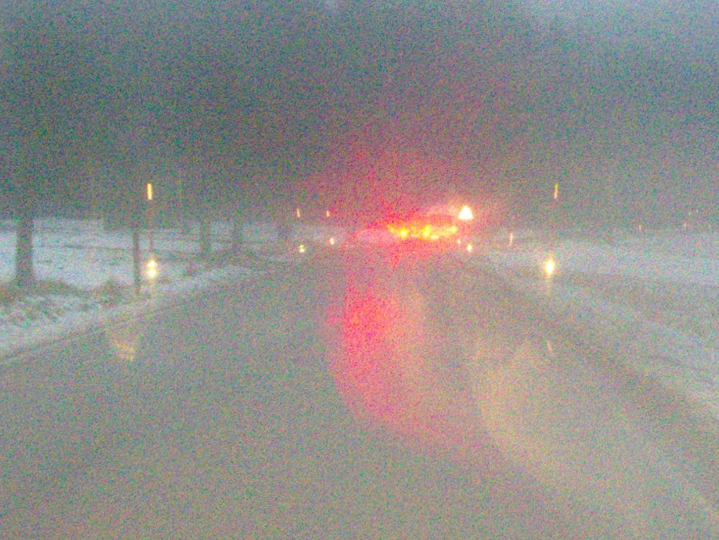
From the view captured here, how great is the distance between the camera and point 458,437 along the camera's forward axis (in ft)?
55.1

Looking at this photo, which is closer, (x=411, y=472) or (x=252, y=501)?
(x=252, y=501)

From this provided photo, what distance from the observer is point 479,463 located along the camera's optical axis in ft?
50.6

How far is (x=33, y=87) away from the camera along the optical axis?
5242 centimetres

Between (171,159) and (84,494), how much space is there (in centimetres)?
3492

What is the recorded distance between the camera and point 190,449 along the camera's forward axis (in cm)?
1608

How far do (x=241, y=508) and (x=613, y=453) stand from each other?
3701mm

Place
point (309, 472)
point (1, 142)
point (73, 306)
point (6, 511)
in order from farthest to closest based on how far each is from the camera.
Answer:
point (1, 142), point (73, 306), point (309, 472), point (6, 511)

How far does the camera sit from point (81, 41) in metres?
53.8

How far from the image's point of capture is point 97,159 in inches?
2130

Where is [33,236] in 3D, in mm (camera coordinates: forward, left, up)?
(55149, 7431, 758)

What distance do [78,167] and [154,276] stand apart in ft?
20.9

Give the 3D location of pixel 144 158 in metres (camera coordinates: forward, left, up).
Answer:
(54.21, 4.82, 2.48)

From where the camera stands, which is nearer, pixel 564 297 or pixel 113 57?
pixel 564 297

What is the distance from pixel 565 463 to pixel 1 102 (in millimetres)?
39713

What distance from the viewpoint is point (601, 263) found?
4827cm

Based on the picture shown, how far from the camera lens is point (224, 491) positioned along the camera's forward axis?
1352cm

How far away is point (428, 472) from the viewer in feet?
49.6

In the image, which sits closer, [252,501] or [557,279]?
[252,501]

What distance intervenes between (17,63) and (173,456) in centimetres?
3818

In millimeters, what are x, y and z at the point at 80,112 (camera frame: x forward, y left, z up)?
(54000, 6223, 3490)

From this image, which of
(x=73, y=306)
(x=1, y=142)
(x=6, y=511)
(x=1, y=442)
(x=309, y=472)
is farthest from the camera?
(x=1, y=142)

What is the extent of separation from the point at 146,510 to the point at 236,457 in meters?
2.69
